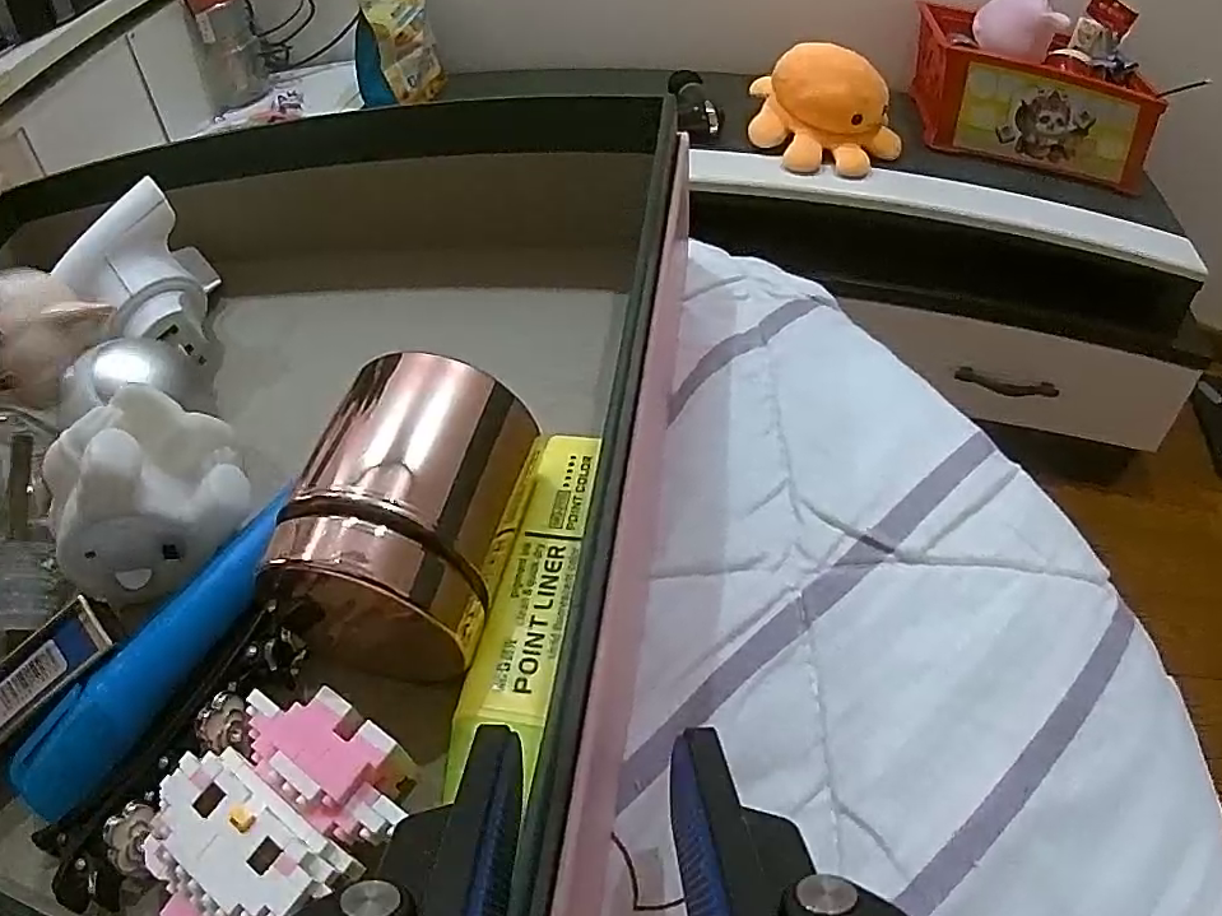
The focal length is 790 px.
**What's the grasp width for the rose-gold tin near (x=390, y=536) in mm? No need to be exact.**
41 millimetres

**The rose-gold tin near (x=390, y=536) length in mm? No need to be exact.**
65 millimetres

**Estimate the real-world distance between the rose-gold tin near (x=390, y=536) and the yellow highlighter near (x=511, y=680). [mm] No need to be exact.**
35 millimetres

**Along the viewing direction, how far away is the rose-gold tin near (x=390, y=536) in mm? No need to be exact.**
134 millimetres

